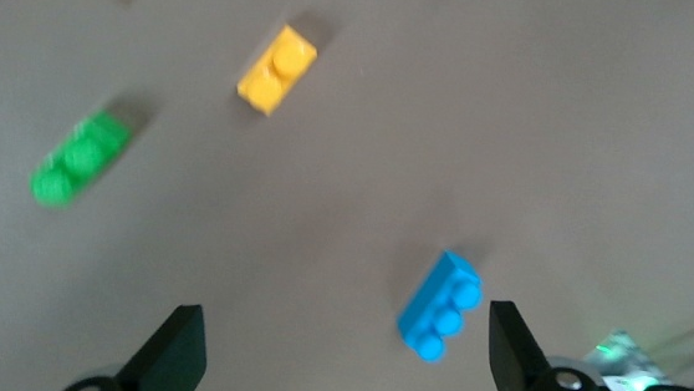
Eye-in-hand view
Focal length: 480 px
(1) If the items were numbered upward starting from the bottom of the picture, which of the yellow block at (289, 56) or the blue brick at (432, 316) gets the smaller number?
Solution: The blue brick.
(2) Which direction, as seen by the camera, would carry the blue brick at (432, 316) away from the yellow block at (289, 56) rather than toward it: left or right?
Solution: Right.
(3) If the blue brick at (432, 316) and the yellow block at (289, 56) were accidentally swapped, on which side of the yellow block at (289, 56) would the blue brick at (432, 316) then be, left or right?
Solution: Left.
